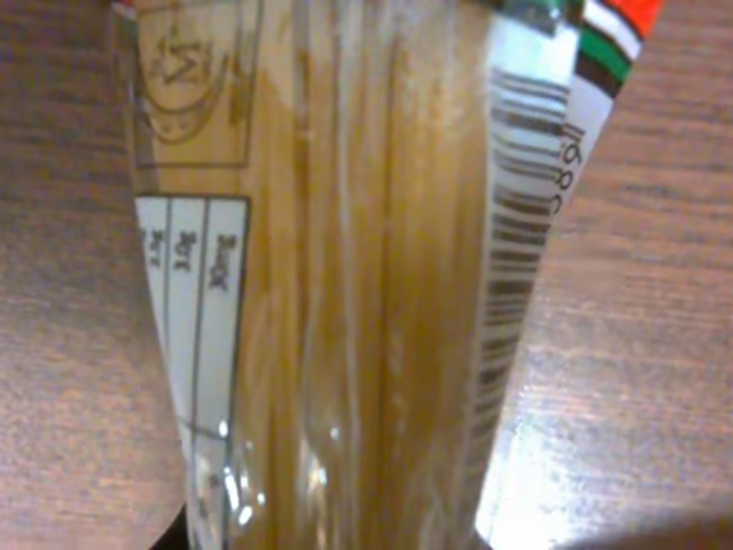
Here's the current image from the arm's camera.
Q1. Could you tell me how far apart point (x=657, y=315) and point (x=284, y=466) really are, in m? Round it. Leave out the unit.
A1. 0.09

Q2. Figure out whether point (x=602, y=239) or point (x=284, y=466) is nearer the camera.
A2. point (x=284, y=466)

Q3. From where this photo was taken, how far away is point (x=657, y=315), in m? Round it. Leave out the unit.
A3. 0.12

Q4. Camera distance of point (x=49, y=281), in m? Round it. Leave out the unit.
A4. 0.10

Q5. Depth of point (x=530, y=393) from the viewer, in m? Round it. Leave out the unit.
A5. 0.12

